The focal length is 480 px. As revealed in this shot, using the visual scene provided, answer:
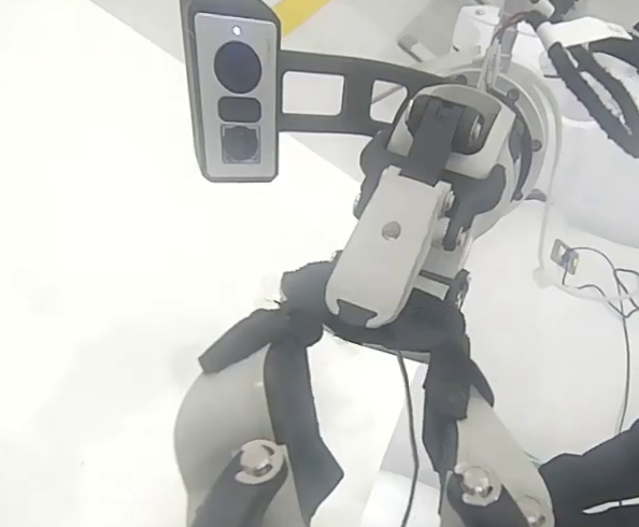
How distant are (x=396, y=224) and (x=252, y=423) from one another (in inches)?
2.72

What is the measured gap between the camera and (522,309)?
156.7 cm

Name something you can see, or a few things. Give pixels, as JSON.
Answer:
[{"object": "zip tie", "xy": [412, 449]}]

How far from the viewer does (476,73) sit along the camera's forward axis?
0.239m

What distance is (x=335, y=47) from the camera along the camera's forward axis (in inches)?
77.37

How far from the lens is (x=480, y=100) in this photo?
0.596 feet

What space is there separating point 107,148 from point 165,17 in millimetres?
1369

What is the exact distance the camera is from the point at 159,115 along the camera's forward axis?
0.602 metres

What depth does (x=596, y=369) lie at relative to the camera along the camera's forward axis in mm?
1527

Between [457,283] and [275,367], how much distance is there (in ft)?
0.310

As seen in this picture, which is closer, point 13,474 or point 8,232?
point 13,474

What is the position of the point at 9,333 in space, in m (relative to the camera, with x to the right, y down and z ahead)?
(-0.247, 0.065, 0.422)

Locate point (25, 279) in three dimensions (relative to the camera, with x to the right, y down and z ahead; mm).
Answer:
(-245, 22, 452)

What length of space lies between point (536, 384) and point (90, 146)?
1353mm

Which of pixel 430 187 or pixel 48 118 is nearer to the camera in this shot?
pixel 430 187

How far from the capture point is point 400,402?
49.1cm

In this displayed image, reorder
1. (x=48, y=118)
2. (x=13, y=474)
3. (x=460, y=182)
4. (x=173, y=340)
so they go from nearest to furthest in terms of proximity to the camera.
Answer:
(x=460, y=182) → (x=13, y=474) → (x=173, y=340) → (x=48, y=118)

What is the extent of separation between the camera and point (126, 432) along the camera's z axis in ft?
1.320
